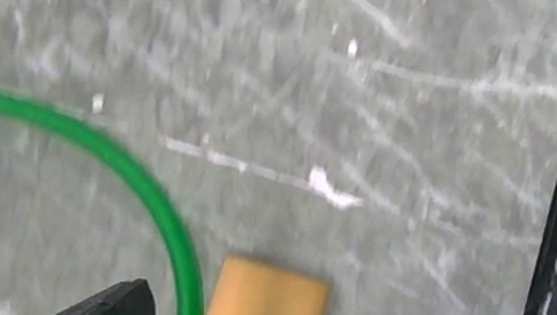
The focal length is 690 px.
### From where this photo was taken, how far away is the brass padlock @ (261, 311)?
343 mm

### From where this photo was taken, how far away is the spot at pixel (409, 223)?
370 mm

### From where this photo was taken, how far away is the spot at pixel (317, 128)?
386 mm

